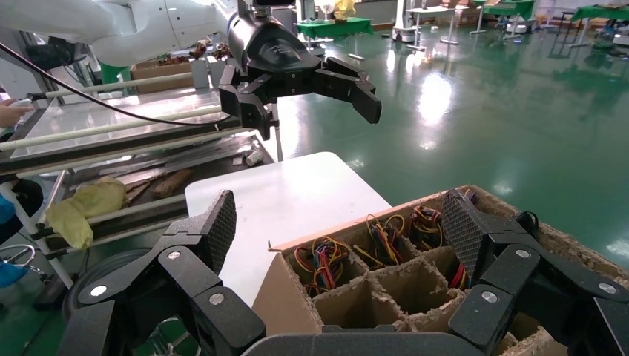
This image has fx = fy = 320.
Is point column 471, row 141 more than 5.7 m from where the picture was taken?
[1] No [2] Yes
1
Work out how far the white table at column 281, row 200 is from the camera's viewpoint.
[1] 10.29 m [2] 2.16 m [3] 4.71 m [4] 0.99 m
4
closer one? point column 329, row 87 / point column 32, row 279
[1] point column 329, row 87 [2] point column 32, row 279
1
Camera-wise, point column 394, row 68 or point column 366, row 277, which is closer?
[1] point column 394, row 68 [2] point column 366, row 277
2
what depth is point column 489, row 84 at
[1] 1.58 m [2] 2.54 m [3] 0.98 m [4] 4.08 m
4
